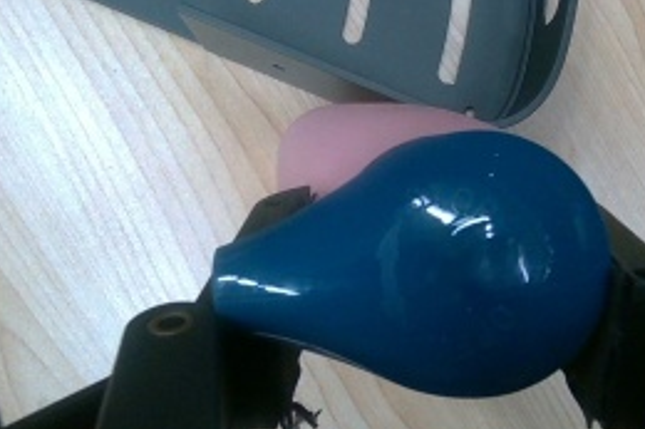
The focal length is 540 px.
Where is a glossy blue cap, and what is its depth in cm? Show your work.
Location: (430, 276)
Opposite edges: (311, 208), (601, 311)
Size in the image = sqrt((601 - 311)**2 + (311 - 208)**2) = 308 px
Actual size ~ 4.5 cm
Depth = focal length * actual size / size in the image = 540 * 4.5 / 308 = 7.9 cm
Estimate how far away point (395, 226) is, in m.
0.075
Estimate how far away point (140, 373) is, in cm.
6.3
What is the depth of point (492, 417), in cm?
21.4
